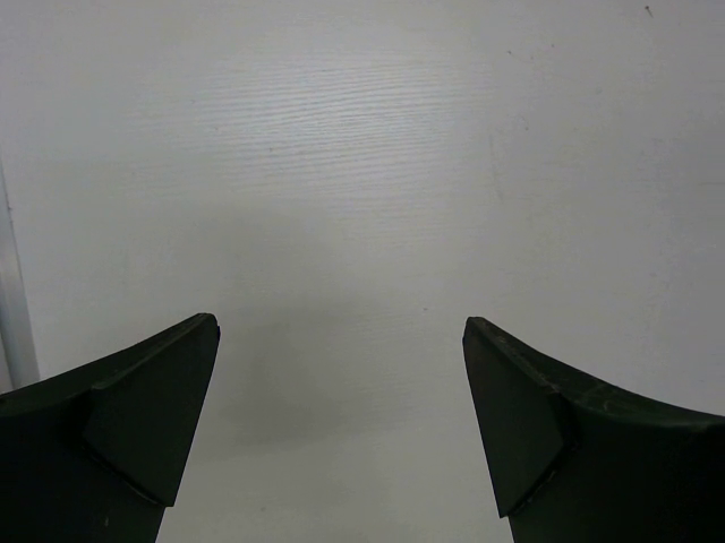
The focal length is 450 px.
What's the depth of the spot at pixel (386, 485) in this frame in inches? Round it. 15
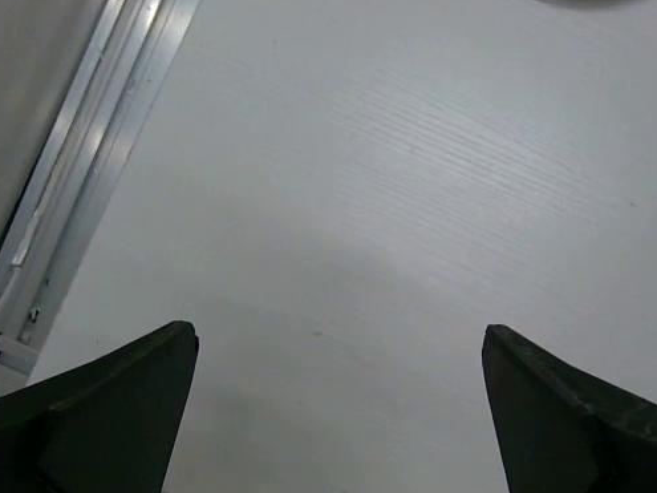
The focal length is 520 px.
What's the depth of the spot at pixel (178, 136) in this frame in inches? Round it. 13
